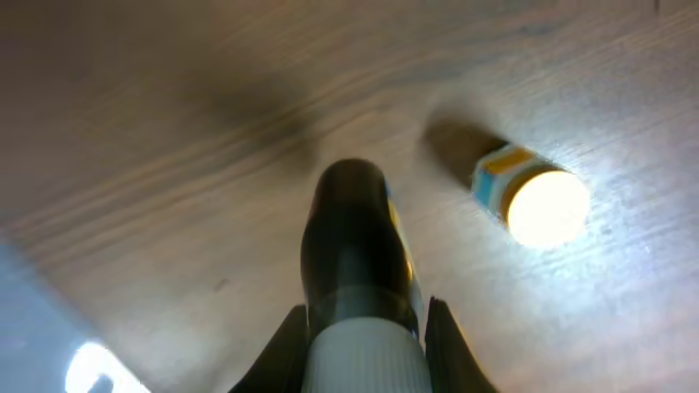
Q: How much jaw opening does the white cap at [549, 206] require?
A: approx. 38 millimetres
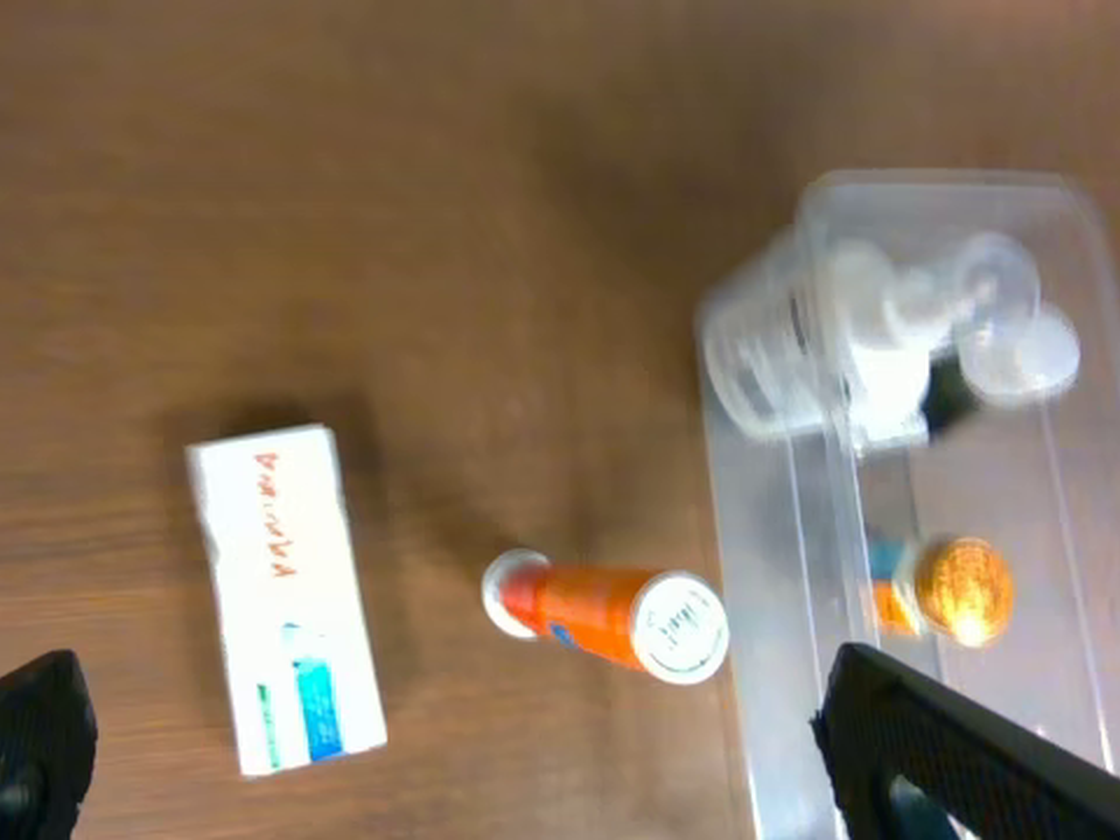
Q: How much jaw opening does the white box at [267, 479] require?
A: approx. 50 millimetres
